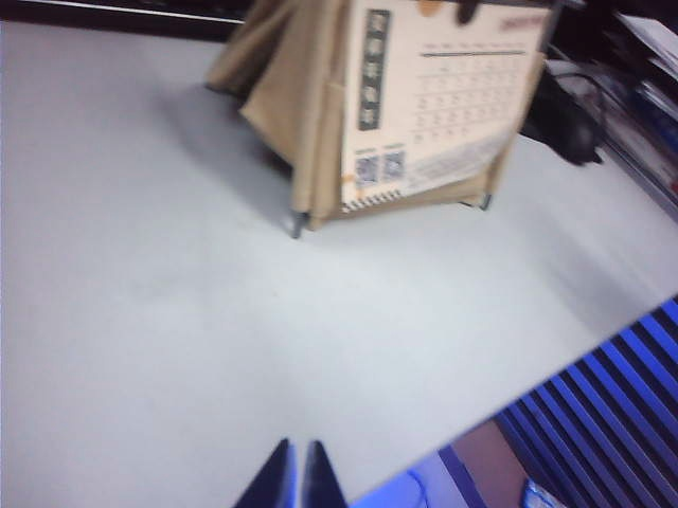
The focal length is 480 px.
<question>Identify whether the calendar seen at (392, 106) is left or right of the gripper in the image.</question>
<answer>Going by the photo, right.</answer>
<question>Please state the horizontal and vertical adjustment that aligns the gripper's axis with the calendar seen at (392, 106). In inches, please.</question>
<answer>Shift 1.2 inches to the right and 0.9 inches up.</answer>
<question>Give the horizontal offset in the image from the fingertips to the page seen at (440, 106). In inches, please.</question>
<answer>Just about 2.4 inches to the right.</answer>
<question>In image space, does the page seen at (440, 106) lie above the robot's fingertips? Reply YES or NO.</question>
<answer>YES.</answer>
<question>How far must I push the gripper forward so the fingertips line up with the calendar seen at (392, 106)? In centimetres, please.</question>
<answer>About 20.2 centimetres along the axis.</answer>
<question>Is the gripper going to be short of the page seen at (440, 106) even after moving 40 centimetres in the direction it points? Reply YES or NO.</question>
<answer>NO</answer>
